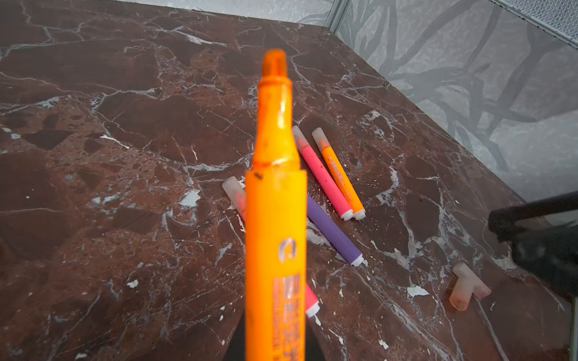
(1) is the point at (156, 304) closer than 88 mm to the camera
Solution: no
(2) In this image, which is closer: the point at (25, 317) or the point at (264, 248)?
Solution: That would be the point at (264, 248).
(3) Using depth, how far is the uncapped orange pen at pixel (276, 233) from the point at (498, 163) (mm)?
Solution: Roughly 691 mm in a straight line.
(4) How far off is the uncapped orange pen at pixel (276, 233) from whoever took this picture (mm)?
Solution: Its depth is about 52 mm.
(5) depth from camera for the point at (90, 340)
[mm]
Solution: Maybe 131 mm.
